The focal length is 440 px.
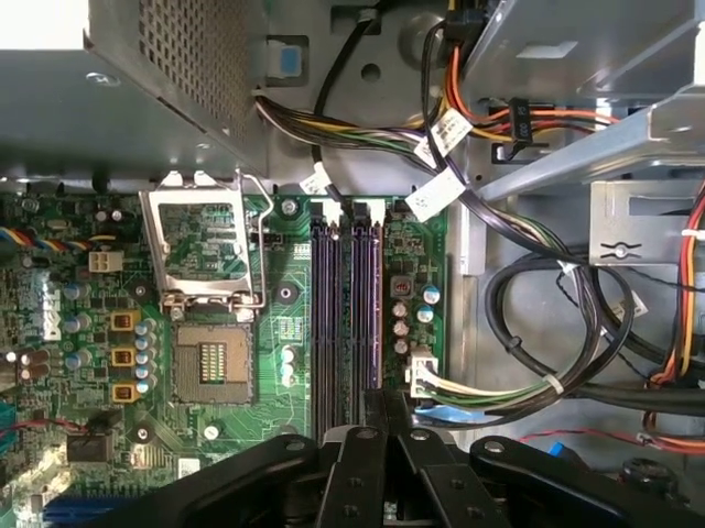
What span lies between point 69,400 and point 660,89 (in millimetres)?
326

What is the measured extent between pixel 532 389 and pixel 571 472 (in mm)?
78

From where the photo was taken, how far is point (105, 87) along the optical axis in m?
0.095

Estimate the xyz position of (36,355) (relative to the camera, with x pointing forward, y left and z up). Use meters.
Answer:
(0.221, 0.162, -0.045)

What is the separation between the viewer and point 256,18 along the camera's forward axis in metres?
0.203

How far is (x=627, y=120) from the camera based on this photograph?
9.2 cm

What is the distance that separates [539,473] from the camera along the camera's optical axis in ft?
0.310

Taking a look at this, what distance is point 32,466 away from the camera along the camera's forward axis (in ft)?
0.747

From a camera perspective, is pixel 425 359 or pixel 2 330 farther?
pixel 2 330

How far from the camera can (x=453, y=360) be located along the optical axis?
0.761 ft

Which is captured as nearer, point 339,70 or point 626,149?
point 626,149

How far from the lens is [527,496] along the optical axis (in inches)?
3.84

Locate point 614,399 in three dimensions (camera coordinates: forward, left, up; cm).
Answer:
(18.5, -11.2, -5.6)

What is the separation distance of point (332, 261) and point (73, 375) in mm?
149

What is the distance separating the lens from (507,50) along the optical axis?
15.8 cm

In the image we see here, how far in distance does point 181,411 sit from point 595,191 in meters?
0.221

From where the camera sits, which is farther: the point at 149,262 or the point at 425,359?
the point at 149,262

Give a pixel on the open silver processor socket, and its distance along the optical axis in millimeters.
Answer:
(204, 259), 221 millimeters
